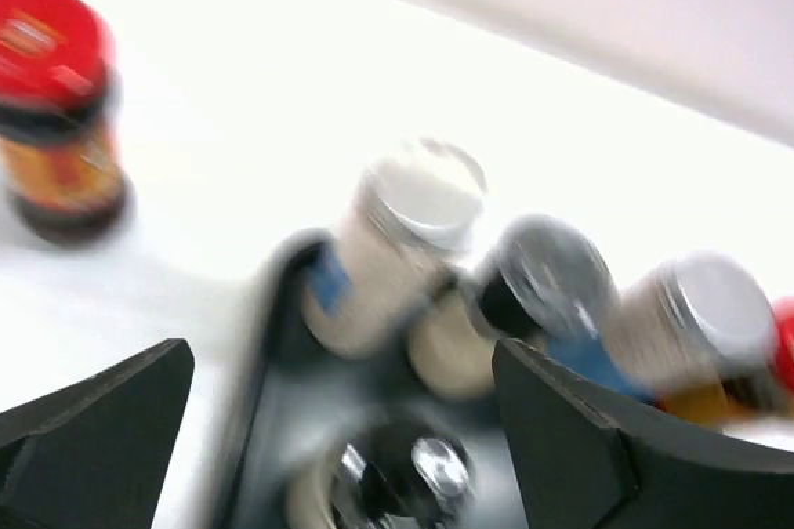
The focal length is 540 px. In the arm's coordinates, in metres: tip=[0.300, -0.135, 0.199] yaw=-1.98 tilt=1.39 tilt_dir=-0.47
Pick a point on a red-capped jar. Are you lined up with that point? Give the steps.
Red-capped jar: pixel (25, 49)
Going straight down, the gripper lands at: (243, 469)
Error right in the image ≈ -0.125 m
Error up in the image ≈ 0.142 m
Image right, in the arm's axes = (cos(yaw), sin(yaw)) = (cos(-1.98), sin(-1.98)) = (-0.398, -0.917)
Image up, in the arm's axes = (-sin(yaw), cos(yaw)) = (0.917, -0.398)
Move = error right * image right + error up * image up = -0.125 * (-0.398, -0.917) + 0.142 * (0.917, -0.398) = (0.180, 0.058) m
Target = tip + move = (0.300, -0.135) + (0.180, 0.058) = (0.480, -0.077) m
Distance to move = sqrt(0.180^2 + 0.058^2) = 0.189 m
Lined up (within 0.02 m)? 0.189 >= 0.02, so no
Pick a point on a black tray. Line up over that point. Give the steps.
Black tray: pixel (307, 395)
Going straight down, the gripper lands at: (243, 469)
Error right in the image ≈ 0.035 m
Error up in the image ≈ 0.047 m
Image right, in the arm's axes = (cos(yaw), sin(yaw)) = (cos(-1.98), sin(-1.98)) = (-0.398, -0.917)
Image up, in the arm's axes = (-sin(yaw), cos(yaw)) = (0.917, -0.398)
Move = error right * image right + error up * image up = 0.035 * (-0.398, -0.917) + 0.047 * (0.917, -0.398) = (0.029, -0.051) m
Target = tip + move = (0.300, -0.135) + (0.029, -0.051) = (0.329, -0.186) m
Distance to move = sqrt(0.029^2 + (-0.051)^2) = 0.059 m
Lined up to begin with (within 0.02 m)? 0.059 >= 0.02, so no
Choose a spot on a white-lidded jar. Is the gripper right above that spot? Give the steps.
White-lidded jar: pixel (417, 207)
Going straight down, the gripper lands at: (243, 469)
Error right in the image ≈ 0.044 m
Error up in the image ≈ 0.085 m
Image right, in the arm's axes = (cos(yaw), sin(yaw)) = (cos(-1.98), sin(-1.98)) = (-0.398, -0.917)
Image up, in the arm's axes = (-sin(yaw), cos(yaw)) = (0.917, -0.398)
Move = error right * image right + error up * image up = 0.044 * (-0.398, -0.917) + 0.085 * (0.917, -0.398) = (0.060, -0.074) m
Target = tip + move = (0.300, -0.135) + (0.060, -0.074) = (0.360, -0.209) m
Distance to move = sqrt(0.060^2 + (-0.074)^2) = 0.095 m
Lined up (within 0.02 m)? 0.095 >= 0.02, so no
